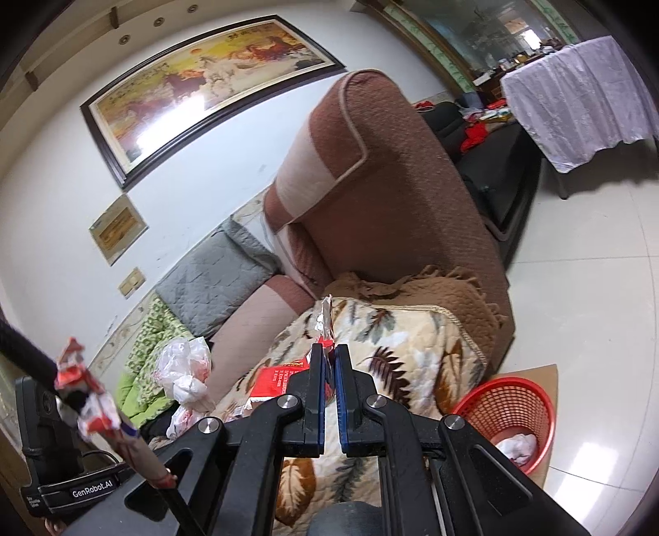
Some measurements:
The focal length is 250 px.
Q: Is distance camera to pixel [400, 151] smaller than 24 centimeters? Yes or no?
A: No.
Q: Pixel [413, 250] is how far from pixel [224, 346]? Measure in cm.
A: Just about 85.7 centimeters.
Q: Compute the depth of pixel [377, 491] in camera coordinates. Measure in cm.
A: Around 37.7 centimeters.
